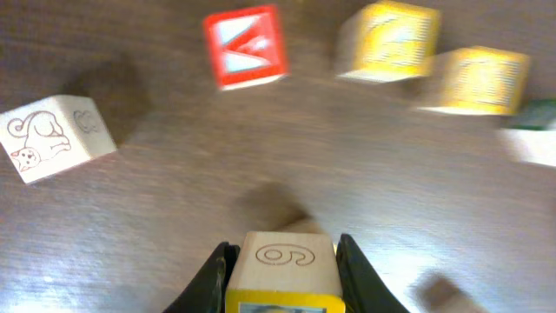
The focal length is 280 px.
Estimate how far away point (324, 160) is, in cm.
18.0
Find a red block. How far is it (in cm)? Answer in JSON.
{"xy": [245, 45], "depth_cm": 13.1}
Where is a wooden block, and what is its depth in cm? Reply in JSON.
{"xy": [282, 277], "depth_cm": 7.1}
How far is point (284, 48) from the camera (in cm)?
16.6
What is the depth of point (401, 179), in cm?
19.0
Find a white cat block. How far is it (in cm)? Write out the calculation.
Location: (56, 134)
Endpoints: (41, 99), (67, 169)
Size in pixels = √((67 - 41)² + (169 - 99)²) = 75 px
Actual size ≈ 3.3 cm
Distance = focal length · actual size / size in pixels = 280 · 3.3 / 75 = 12.3 cm
